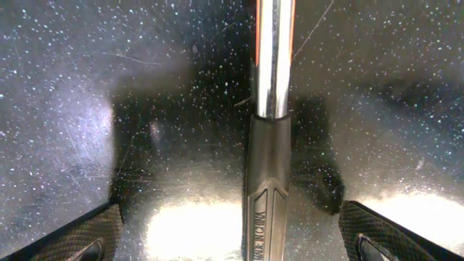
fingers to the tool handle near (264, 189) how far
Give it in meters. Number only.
0.022
